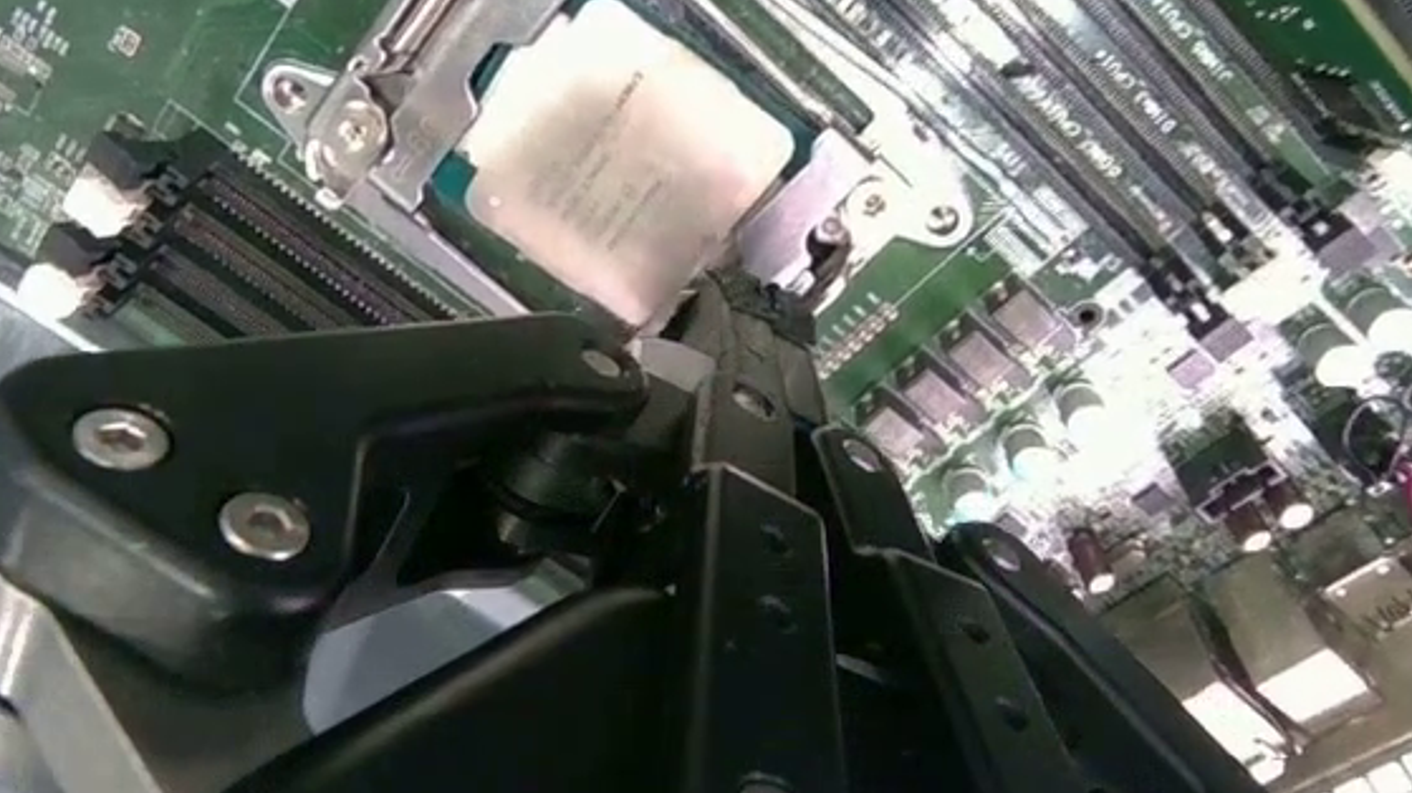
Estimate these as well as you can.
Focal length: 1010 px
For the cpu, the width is 4.3 centimetres.
